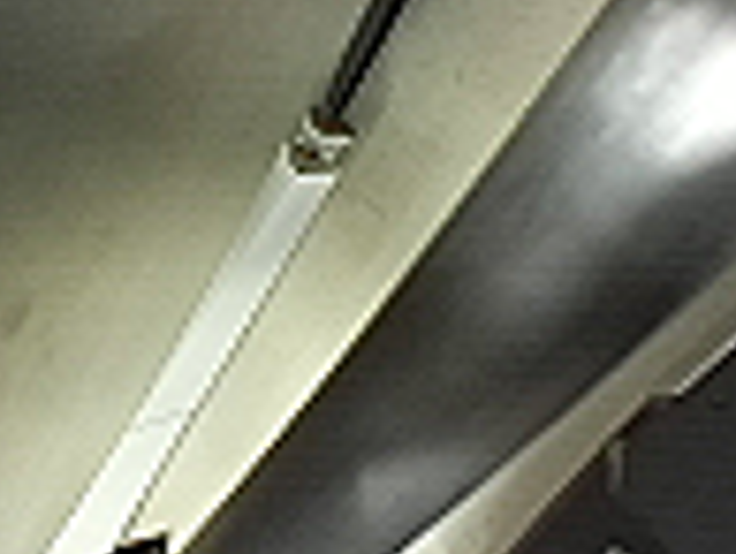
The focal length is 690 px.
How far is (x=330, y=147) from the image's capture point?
747 millimetres

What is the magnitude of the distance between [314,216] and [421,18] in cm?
24.7

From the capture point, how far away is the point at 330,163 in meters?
0.76

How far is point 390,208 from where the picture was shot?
76.3 cm

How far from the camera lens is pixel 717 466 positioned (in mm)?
395

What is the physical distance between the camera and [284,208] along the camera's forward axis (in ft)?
2.50

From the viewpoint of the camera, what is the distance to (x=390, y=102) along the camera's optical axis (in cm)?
74.1

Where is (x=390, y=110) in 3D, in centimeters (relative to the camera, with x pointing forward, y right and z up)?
(74.4, 2.3, 18.1)

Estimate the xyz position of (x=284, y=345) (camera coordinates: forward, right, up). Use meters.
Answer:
(0.886, -0.109, -0.088)

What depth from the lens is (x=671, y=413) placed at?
404 millimetres

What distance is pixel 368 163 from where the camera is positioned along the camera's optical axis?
2.513 feet

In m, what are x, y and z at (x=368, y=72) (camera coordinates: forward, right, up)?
(0.742, -0.001, 0.223)

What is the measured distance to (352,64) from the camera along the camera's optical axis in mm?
725
